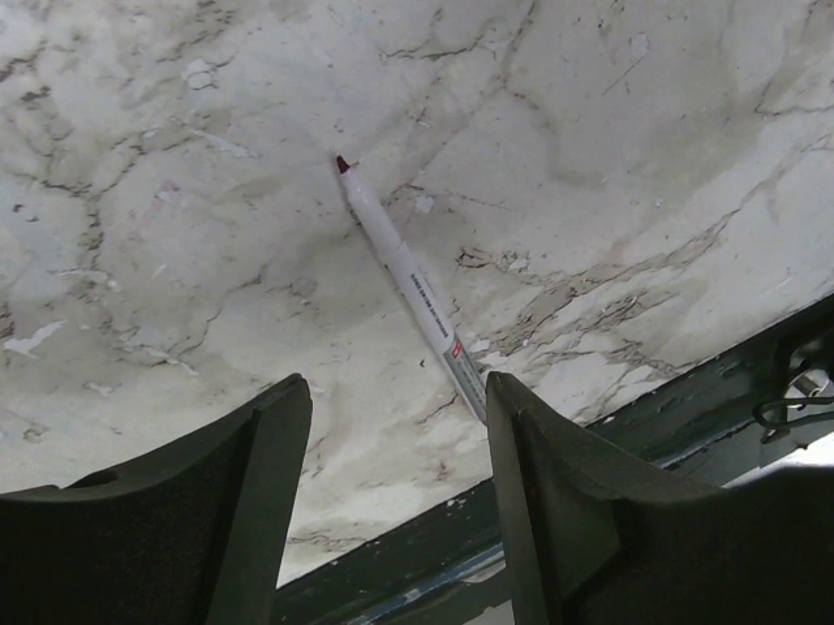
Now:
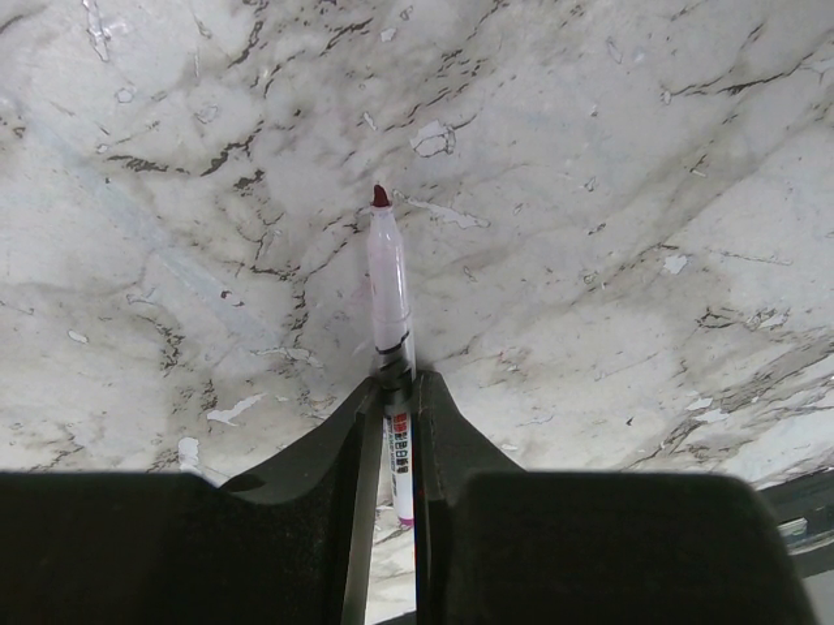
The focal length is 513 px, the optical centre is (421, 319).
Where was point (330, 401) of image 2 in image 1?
[133, 331]
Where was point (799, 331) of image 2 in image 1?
[542, 274]
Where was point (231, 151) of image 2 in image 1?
[16, 65]
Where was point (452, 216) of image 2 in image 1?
[226, 146]
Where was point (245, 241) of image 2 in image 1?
[35, 154]
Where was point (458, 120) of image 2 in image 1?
[219, 60]
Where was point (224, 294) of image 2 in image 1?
[17, 208]
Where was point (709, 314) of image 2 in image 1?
[465, 254]
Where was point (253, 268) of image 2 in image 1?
[45, 183]
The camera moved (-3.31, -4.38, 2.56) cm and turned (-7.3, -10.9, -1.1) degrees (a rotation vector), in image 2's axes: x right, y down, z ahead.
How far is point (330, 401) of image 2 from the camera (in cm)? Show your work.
Match in image 1: (133, 331)
Lens distortion: small
Without the rotation = (133, 331) rotated by (7.3, 10.9, 1.1) degrees = (250, 263)
Shift in y = 263 - 401 = -138 px
Pixels from centre = 263 - 319 = -56 px
Depth = (focal length · move down - pixels from centre · move ahead) / shift = (513 · (-4.38) - (-56) · 2.56) / (-138) = (-2246.94 - (-143.36)) / (-138) = -2103.58 / (-138) = 15.2 cm
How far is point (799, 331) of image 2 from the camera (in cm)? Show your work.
Match in image 1: (542, 274)
Lens distortion: small
Without the rotation = (542, 274) rotated by (7.3, 10.9, 1.1) degrees = (657, 205)
Shift in x = 657 - 799 = -142 px
Pixels from centre = 657 - 421 = 236 px
Depth = (focal length · move right - pixels from centre · move ahead) / shift = (513 · (-3.31) - 236 · 2.56) / (-142) = (-1698.03 - 604.16) / (-142) = -2302.19 / (-142) = 16.2 cm
